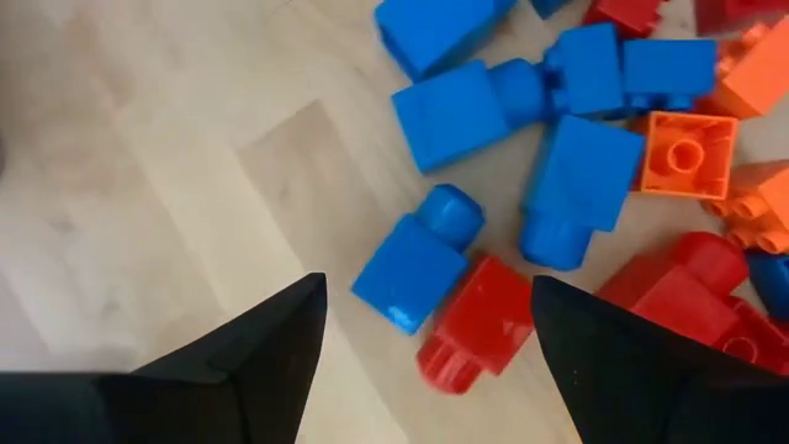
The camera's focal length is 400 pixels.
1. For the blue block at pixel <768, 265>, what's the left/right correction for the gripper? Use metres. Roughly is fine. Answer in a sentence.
The left/right displacement of the blue block at pixel <768, 265> relative to the tool tip is 0.14 m to the right.
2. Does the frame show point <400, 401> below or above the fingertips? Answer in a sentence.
In the frame, point <400, 401> is below the fingertips.
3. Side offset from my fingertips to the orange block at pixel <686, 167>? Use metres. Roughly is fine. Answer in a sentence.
The left/right gap between the gripper fingers and the orange block at pixel <686, 167> measures 0.11 m to the right.
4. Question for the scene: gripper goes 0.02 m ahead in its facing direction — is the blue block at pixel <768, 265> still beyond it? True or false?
true
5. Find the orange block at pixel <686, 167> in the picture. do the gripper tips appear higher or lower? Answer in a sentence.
In the picture, the gripper tips appear lower than the orange block at pixel <686, 167>.
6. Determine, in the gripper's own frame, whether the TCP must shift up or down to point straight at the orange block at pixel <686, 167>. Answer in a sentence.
In the gripper frame, the vertical direction toward the orange block at pixel <686, 167> is up.
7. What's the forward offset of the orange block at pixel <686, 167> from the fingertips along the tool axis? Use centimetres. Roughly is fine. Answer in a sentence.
Only counting the approach direction, the orange block at pixel <686, 167> is forward of the fingertip plane by 6 cm.
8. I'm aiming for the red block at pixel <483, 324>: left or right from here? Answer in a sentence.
Horizontally, the red block at pixel <483, 324> is offset from the gripper to the right.
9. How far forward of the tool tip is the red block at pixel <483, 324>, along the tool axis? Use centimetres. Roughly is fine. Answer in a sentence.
In the pointing direction, the distance still to close between the jaws and the red block at pixel <483, 324> is 4 cm.
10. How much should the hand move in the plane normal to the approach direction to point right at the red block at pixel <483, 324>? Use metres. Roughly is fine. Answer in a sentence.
Aligning the claw with the red block at pixel <483, 324> in the gripper's own frame takes 0.02 m to the right and 0.04 m down.
